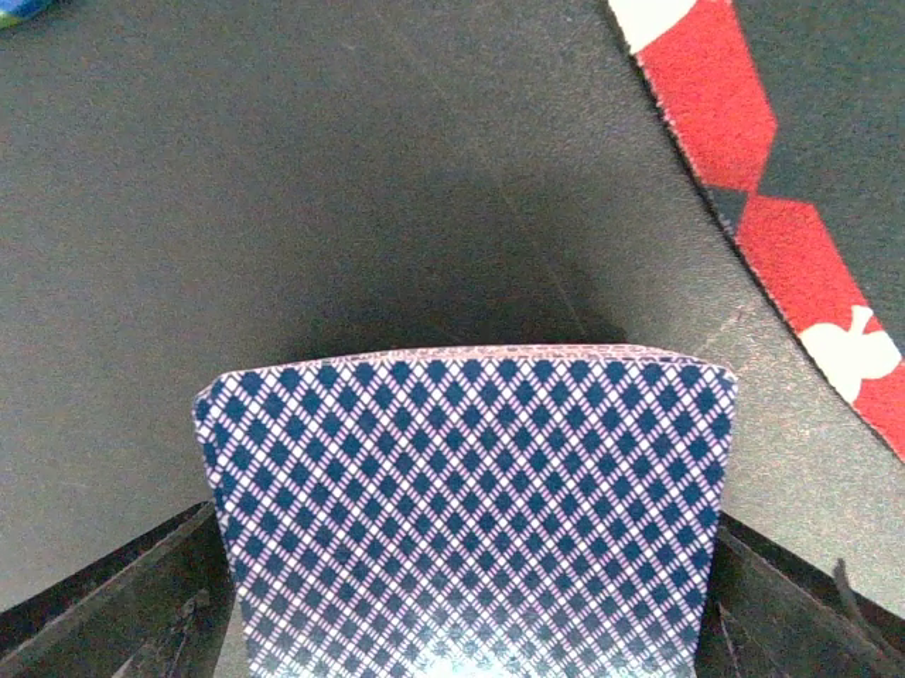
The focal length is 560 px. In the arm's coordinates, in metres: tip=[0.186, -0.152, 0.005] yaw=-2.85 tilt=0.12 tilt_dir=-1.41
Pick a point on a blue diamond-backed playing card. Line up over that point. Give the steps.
Blue diamond-backed playing card: at (488, 512)
Where the gripper would land: (457, 533)
Gap right in the picture ≈ 0.004 m
Gap up in the picture ≈ 0.020 m
Picture right, in the arm's axes = (cos(yaw), sin(yaw)) = (cos(-2.85), sin(-2.85)) = (-0.958, -0.287)
Picture up, in the arm's axes = (-sin(yaw), cos(yaw)) = (0.287, -0.958)
Move = gap right × picture right + gap up × picture up = 0.004 × (-0.958, -0.287) + 0.020 × (0.287, -0.958) = (0.002, -0.020) m
New position = tip + move = (0.186, -0.152) + (0.002, -0.020) = (0.188, -0.172) m
Length of the move = √(0.002² + (-0.020)²) = 0.02010 m
Already lined up (within 0.02 m)? 0.02010 ≥ 0.02, so no
